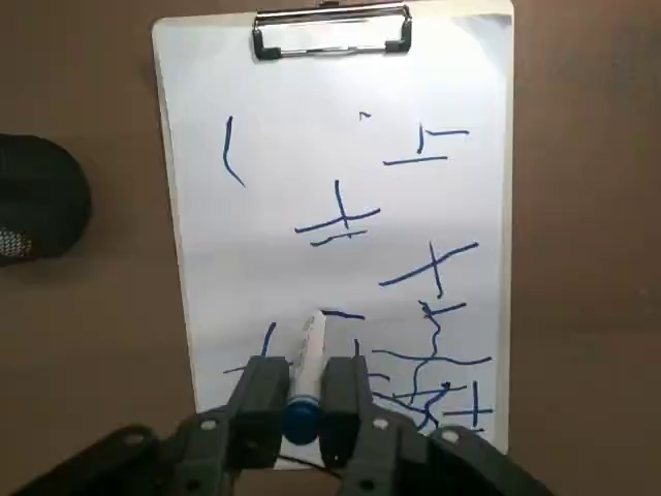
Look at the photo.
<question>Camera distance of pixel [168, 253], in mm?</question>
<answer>approximately 270 mm</answer>
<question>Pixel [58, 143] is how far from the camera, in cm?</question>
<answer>approximately 26.0 cm</answer>
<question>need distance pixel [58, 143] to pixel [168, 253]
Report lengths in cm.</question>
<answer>approximately 10.1 cm</answer>
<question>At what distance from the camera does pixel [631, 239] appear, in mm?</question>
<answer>approximately 262 mm</answer>
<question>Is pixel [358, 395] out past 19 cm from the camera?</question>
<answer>no</answer>
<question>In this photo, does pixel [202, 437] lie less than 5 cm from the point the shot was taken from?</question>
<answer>no</answer>
